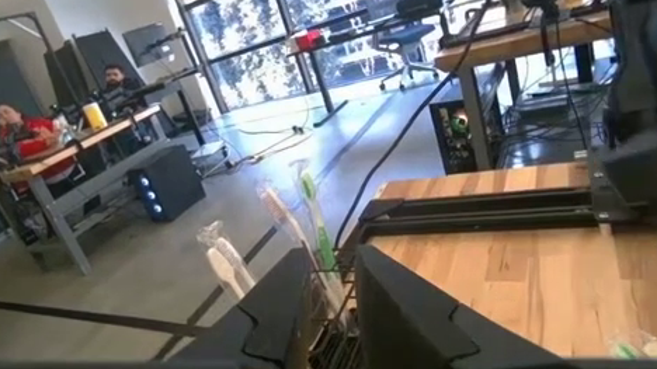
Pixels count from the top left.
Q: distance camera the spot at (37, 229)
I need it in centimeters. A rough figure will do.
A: That's 328 centimeters.
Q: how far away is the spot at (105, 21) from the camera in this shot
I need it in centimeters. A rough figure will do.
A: It's roughly 429 centimeters from the lens.
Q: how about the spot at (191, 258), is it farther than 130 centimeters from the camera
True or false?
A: true
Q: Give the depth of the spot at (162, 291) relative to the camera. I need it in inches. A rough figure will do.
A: 100 inches, roughly.
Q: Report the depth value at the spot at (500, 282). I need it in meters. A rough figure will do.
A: It's about 0.53 meters away.
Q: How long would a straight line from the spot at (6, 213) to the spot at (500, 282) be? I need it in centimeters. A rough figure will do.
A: Just about 374 centimeters.
